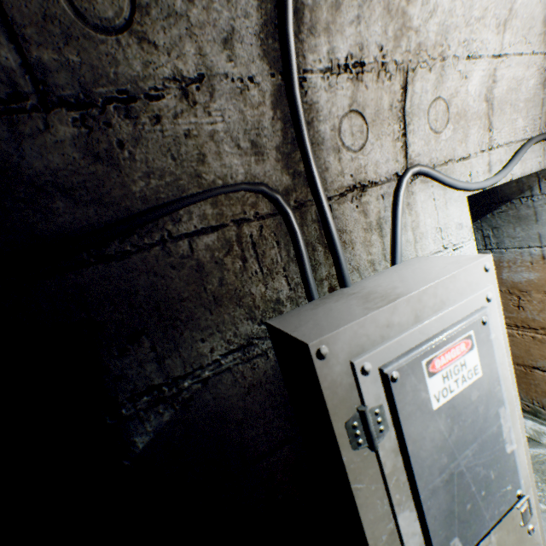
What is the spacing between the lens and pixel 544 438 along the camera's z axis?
84.0 inches

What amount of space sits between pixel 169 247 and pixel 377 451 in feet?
2.17

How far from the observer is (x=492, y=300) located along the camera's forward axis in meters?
0.71

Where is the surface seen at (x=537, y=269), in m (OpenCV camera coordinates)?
(1.82, -0.03, 1.88)

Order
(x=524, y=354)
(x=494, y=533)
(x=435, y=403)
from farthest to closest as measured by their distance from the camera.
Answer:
(x=524, y=354) > (x=494, y=533) > (x=435, y=403)

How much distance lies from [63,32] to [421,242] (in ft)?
3.66

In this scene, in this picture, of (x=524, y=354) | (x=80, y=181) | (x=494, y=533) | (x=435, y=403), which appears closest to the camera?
(x=80, y=181)

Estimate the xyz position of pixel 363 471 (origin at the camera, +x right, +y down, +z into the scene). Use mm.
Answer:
(192, 423, 582)

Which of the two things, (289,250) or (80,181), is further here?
(289,250)

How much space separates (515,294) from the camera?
205 centimetres

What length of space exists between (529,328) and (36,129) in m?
2.90

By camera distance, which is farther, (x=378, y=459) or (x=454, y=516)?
(x=454, y=516)

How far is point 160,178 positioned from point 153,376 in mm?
486

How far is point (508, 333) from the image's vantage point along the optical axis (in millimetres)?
2188

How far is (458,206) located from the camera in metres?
1.09

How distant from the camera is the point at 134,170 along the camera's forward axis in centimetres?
62

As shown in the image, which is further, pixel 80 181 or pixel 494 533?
pixel 494 533

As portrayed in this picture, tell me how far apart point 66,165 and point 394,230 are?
920 mm

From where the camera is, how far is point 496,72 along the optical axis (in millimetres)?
1033

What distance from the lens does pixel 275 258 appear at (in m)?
0.80

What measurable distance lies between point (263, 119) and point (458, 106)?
2.61ft

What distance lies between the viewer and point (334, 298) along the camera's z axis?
76 centimetres

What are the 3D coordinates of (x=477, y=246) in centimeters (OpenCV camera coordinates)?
(163, -21, 218)
